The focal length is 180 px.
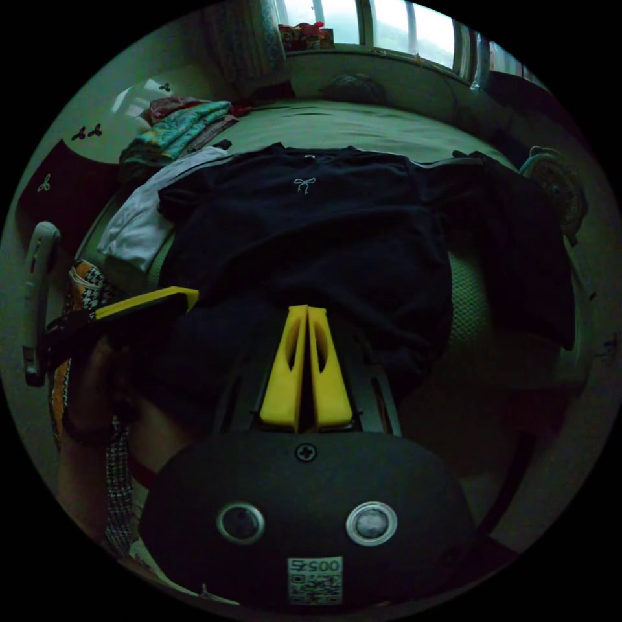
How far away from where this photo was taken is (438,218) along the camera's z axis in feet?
0.71

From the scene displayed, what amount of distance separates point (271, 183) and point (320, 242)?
0.617ft

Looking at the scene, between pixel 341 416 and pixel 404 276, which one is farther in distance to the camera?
pixel 404 276

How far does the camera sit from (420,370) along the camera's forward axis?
0.602ft

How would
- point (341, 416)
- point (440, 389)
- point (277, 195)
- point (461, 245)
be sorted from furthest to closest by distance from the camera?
point (277, 195) > point (461, 245) > point (440, 389) > point (341, 416)

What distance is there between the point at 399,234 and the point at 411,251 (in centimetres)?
3.0

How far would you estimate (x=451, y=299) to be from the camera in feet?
0.64

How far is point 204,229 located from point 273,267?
177 millimetres

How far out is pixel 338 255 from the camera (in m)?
0.22

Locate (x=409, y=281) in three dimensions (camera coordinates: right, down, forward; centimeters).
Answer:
(11.7, -4.2, 19.9)

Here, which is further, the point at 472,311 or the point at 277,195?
the point at 277,195

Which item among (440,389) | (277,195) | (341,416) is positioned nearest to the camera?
(341,416)

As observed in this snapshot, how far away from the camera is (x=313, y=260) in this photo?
22.6 centimetres

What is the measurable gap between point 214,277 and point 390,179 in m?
0.34

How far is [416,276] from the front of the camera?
0.652 feet

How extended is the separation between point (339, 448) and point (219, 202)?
406 mm

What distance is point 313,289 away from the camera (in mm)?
210

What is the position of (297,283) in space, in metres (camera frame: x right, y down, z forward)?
(-0.019, -0.040, 0.217)

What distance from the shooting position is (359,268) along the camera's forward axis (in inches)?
8.36

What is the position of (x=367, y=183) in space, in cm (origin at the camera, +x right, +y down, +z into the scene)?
(9.6, -23.4, 26.2)

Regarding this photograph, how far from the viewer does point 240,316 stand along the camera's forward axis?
0.21 m

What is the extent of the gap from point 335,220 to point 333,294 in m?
0.11

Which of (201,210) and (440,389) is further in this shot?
(201,210)
